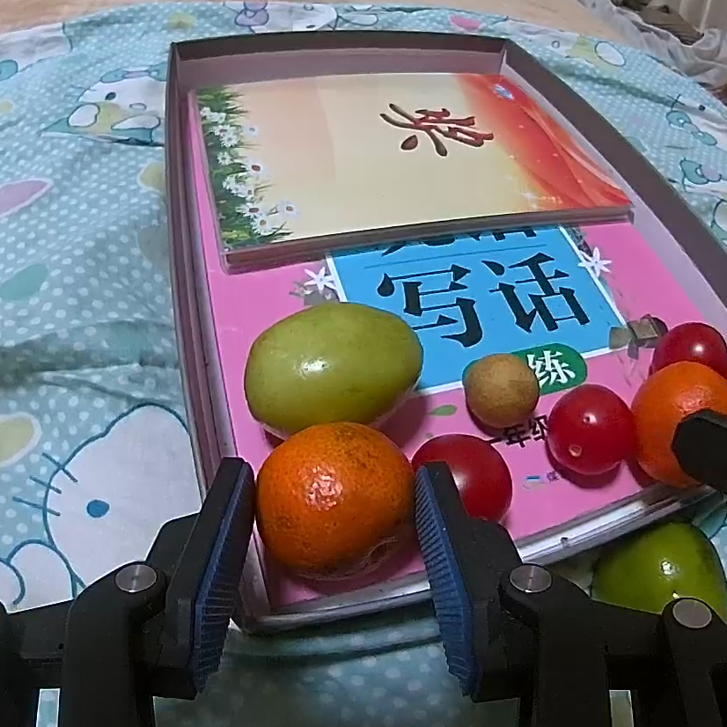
The orange at pixel 334,495 is placed, relative to the shallow grey tray at pixel 186,297, to the right in this shot.
the small brown fruit at pixel 501,390 is the destination; in depth from the camera, the orange at pixel 334,495 goes farther
Left/right direction to push the green fruit at pixel 334,363 to the shallow grey tray at pixel 186,297: left.
Toward the green fruit at pixel 334,363, the orange at pixel 334,495 must move in the image in this vertical direction: up.
Toward the orange at pixel 334,495, the shallow grey tray at pixel 186,297 must move in the image in this vertical direction: down.
